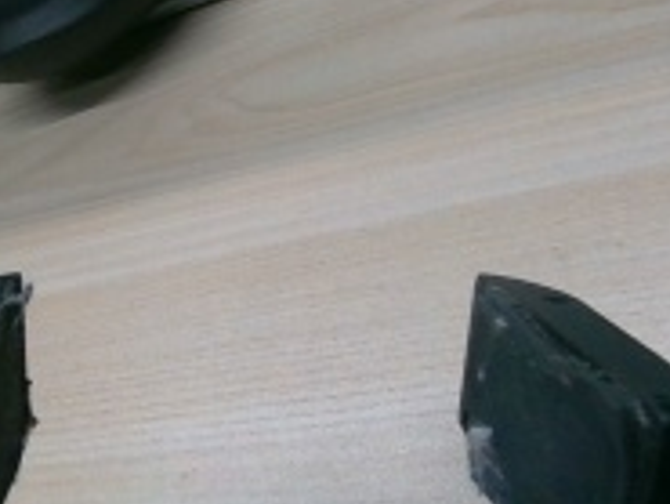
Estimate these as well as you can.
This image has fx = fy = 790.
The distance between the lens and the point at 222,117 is 227 millimetres.
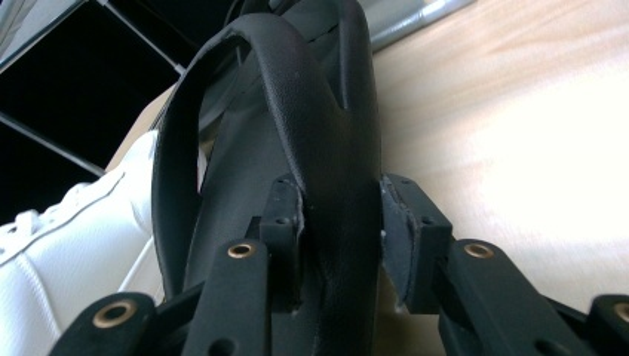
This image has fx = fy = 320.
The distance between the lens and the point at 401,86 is 205 millimetres.
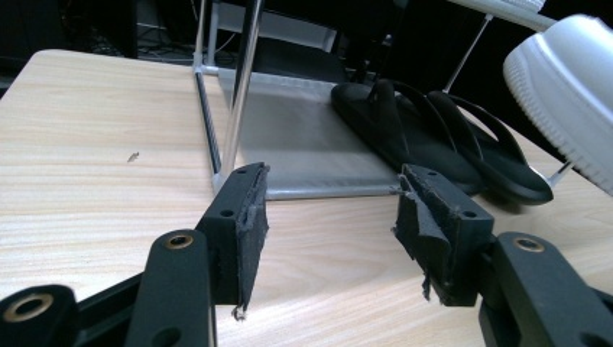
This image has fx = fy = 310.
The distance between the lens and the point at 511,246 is 64 millimetres.
